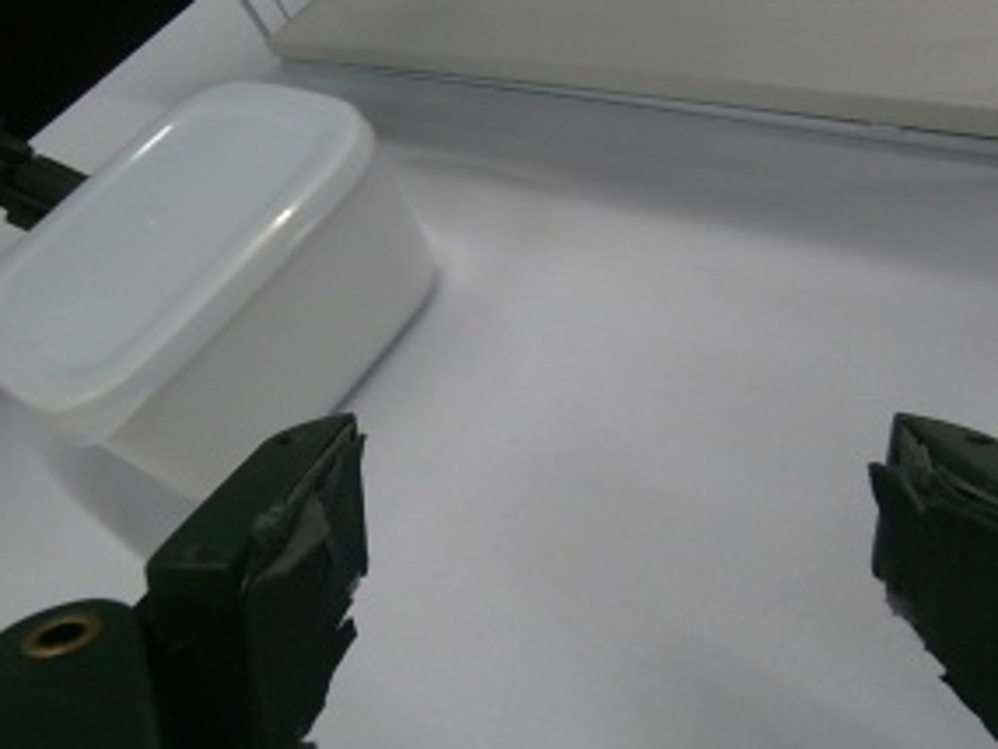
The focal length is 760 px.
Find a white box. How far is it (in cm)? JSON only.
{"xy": [197, 302], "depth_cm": 19.5}
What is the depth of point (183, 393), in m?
0.20
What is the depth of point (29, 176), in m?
0.27
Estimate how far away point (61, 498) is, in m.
0.27
